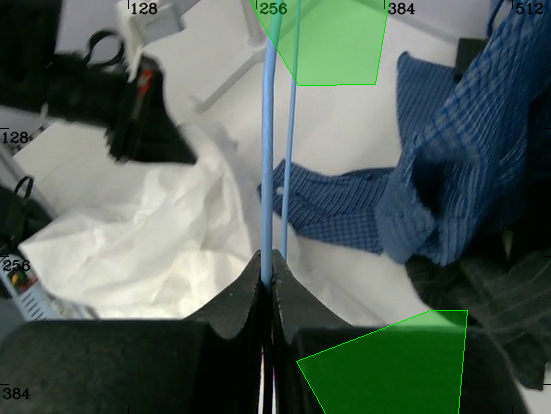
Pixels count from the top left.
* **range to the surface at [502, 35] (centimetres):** 16.9
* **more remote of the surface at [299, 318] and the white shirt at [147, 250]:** white shirt at [147, 250]
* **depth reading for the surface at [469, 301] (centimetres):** 34.6
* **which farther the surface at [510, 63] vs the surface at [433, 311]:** surface at [433, 311]
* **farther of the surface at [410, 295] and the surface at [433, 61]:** surface at [433, 61]
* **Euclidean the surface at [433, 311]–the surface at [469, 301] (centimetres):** 9.9
